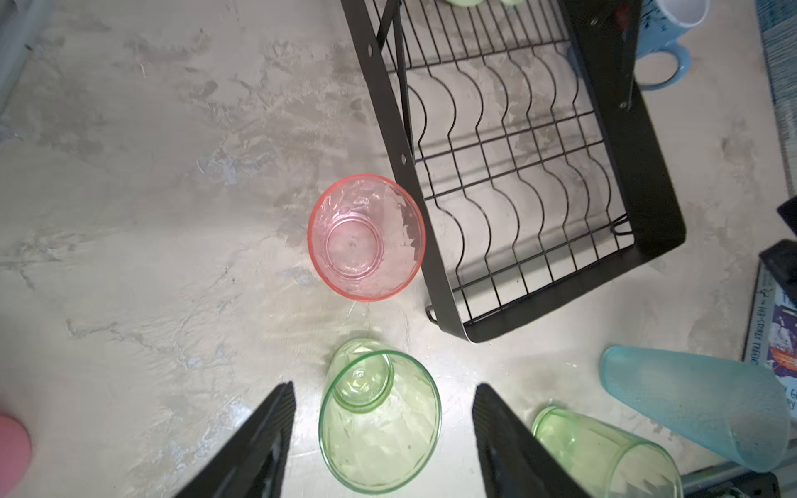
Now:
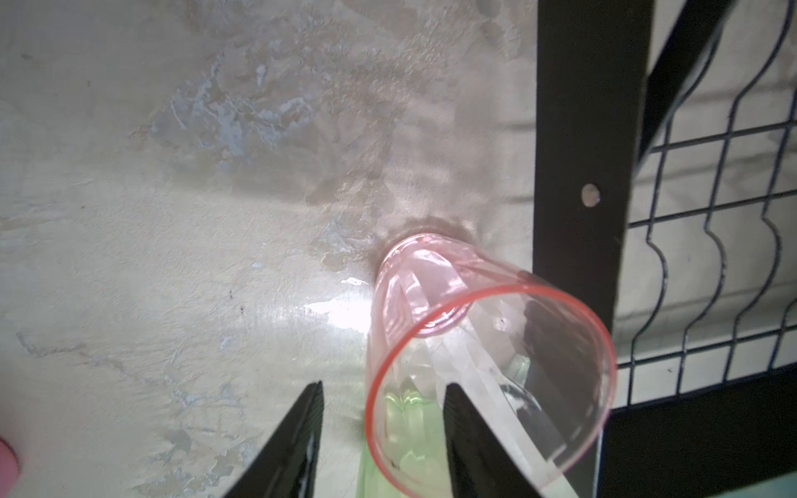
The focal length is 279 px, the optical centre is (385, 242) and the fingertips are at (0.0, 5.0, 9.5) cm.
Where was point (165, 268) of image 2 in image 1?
[183, 256]
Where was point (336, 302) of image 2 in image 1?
[297, 267]
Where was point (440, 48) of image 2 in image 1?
[336, 125]
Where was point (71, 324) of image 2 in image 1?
[109, 306]
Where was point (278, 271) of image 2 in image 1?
[257, 250]
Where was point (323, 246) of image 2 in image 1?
[286, 231]
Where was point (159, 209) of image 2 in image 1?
[184, 218]
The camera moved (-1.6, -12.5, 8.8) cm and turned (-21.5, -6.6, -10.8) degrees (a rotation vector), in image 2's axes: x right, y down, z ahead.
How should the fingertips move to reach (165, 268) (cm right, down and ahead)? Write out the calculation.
In image 1: (183, 256)
Lens distortion: small
Corrected for the turn = (183, 256) rotated by (21.5, 6.6, 10.8) degrees = (226, 115)
Shift in y = 115 - 268 = -153 px
Pixels from centre = 115 - 242 = -127 px
Depth = (focal length × move down - pixels from centre × move ahead) / shift = (279 × (-12.5) - (-127) × 8.8) / (-153) = (-3487.5 - (-1117.6)) / (-153) = -2369.9 / (-153) = 15.5 cm
Right of the camera = (x - centre x) × depth / focal length = (165 - 385) × 15.5 / 279 = -12.2 cm
Down from the camera = (y - centre y) × depth / focal length = (268 - 242) × 15.5 / 279 = 1.4 cm
Offset = (right, down, depth) - fingertips = (-12.2, 1.4, 15.5) - (0.0, 5.0, 9.5) = (-12.2, -3.6, 6.0) cm
Between the fingers? no
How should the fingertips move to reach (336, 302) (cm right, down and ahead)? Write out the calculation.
In image 1: (297, 267)
Lens distortion: small
Corrected for the turn = (297, 267) rotated by (21.5, 6.6, 10.8) degrees = (335, 147)
Shift in y = 147 - 302 = -155 px
Pixels from centre = 147 - 242 = -95 px
Depth = (focal length × move down - pixels from centre × move ahead) / shift = (279 × (-12.5) - (-95) × 8.8) / (-155) = (-3487.5 - (-836)) / (-155) = -2651.5 / (-155) = 17.1 cm
Right of the camera ≈ -3.0 cm
Down from the camera ≈ 3.5 cm
Offset = (right, down, depth) - fingertips = (-3.0, 3.5, 17.1) - (0.0, 5.0, 9.5) = (-3.0, -1.5, 7.6) cm
Between the fingers? no
